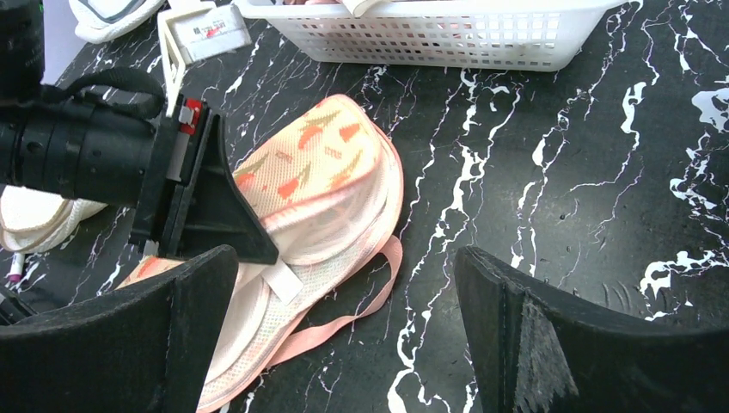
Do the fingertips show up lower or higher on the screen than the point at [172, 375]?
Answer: higher
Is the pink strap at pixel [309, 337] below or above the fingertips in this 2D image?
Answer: below
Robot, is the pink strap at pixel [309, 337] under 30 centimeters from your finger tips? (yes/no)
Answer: yes
